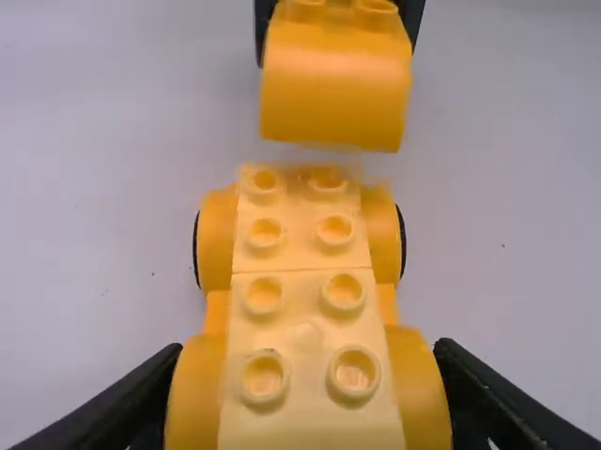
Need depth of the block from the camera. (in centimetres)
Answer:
8.1 cm
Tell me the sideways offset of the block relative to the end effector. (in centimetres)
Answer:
Right: 0.5 cm
